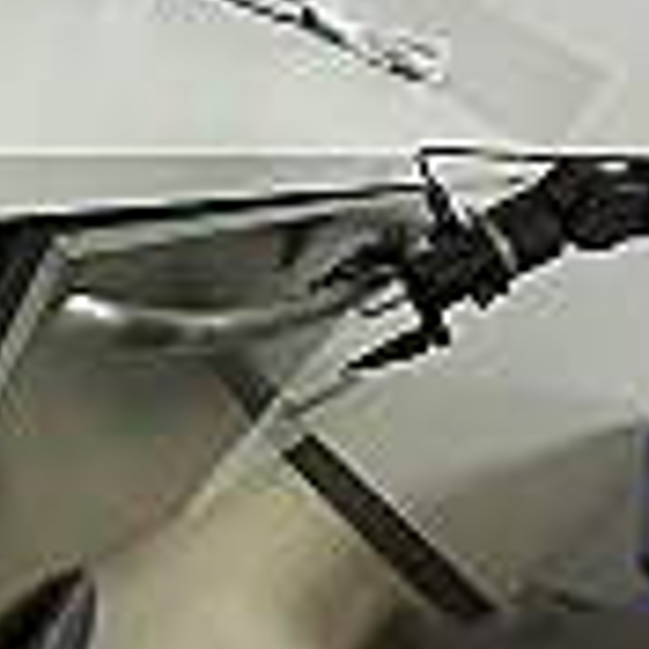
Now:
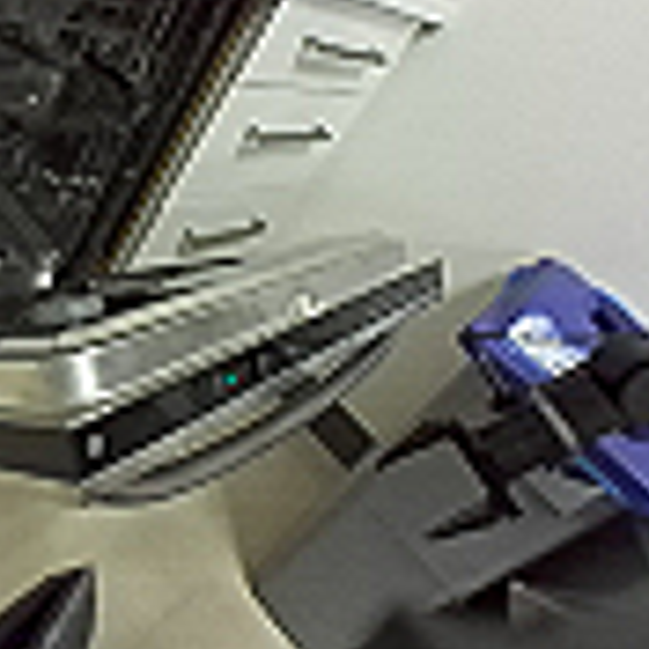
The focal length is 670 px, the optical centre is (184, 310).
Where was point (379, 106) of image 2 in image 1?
hidden
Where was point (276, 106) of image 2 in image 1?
hidden
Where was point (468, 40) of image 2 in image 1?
hidden
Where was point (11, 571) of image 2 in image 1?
out of view
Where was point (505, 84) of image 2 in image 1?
hidden
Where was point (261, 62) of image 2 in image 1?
hidden
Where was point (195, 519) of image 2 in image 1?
out of view
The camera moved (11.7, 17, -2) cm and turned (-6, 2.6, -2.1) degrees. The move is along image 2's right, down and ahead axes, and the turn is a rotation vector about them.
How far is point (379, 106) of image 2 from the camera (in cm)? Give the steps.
In image 1: hidden, so can't triangulate
Depth: about 128.0 cm
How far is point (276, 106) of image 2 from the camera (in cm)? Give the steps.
In image 1: hidden, so can't triangulate
Depth: about 98.8 cm
